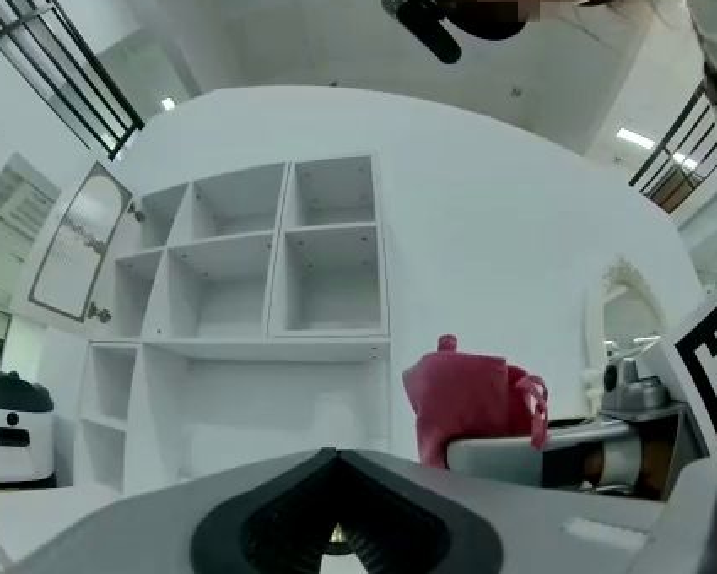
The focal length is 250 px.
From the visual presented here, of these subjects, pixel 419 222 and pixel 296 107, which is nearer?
pixel 419 222

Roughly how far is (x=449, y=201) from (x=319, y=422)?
96.2 centimetres

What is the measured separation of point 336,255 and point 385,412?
19.63 inches

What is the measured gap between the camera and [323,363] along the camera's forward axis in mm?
756

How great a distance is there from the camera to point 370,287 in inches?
33.58

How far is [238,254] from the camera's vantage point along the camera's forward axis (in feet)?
2.499

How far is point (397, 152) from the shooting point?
3.951 ft

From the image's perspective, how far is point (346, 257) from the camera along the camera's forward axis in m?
0.801

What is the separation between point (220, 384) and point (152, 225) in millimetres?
768

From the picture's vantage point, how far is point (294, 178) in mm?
812

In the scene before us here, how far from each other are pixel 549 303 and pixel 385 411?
69.1cm

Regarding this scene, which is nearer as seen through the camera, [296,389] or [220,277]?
[296,389]

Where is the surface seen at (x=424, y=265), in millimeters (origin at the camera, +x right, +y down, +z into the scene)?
(232, -77, 904)

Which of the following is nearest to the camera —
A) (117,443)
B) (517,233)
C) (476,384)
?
(476,384)

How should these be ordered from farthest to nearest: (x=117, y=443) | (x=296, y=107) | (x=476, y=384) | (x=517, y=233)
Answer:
(x=296, y=107) → (x=517, y=233) → (x=117, y=443) → (x=476, y=384)

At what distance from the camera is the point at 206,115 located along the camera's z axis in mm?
1692

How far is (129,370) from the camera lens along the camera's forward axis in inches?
26.91

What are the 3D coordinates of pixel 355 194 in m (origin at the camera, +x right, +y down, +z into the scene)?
(-0.009, -0.348, 0.954)

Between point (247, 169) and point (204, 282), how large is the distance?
1.477 ft

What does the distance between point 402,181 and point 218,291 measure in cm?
88.9

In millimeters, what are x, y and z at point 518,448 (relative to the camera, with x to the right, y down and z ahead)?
(80, 75, 99)

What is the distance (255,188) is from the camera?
2.972 feet

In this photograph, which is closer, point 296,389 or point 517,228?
point 296,389
